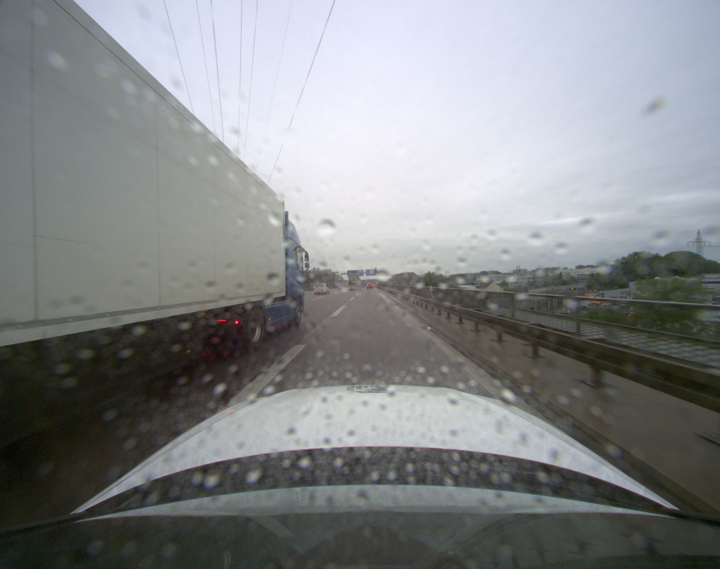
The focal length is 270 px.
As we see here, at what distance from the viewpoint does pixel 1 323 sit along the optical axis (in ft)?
6.03

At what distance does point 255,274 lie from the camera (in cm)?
606

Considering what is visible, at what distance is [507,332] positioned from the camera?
5130 mm

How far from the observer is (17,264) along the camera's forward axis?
1941 millimetres

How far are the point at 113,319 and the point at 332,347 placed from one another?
447 centimetres

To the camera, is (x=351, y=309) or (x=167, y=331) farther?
(x=351, y=309)

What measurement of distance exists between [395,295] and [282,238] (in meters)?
22.6

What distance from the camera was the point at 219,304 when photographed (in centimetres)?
452

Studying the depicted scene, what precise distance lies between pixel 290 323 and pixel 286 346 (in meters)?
2.38

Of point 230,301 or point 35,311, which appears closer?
point 35,311

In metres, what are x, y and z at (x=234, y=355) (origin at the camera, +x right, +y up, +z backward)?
(-2.50, -1.37, -5.16)

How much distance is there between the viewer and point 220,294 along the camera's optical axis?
4.61 meters

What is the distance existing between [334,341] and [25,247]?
5.93 m

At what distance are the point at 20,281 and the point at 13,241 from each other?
293 mm

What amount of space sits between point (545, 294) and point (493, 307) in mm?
2683

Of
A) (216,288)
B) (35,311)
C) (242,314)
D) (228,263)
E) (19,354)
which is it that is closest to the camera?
(19,354)

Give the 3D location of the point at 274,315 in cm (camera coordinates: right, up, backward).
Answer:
(-250, -89, -744)

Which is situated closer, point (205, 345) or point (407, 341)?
point (205, 345)

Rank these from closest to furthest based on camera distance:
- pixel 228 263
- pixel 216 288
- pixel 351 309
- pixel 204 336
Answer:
pixel 204 336 → pixel 216 288 → pixel 228 263 → pixel 351 309

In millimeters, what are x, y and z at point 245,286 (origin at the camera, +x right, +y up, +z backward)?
(-2487, -74, -5619)

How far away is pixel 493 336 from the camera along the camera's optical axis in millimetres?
6740

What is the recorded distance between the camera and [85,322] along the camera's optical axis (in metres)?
2.41

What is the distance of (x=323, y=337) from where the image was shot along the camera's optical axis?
25.9 feet
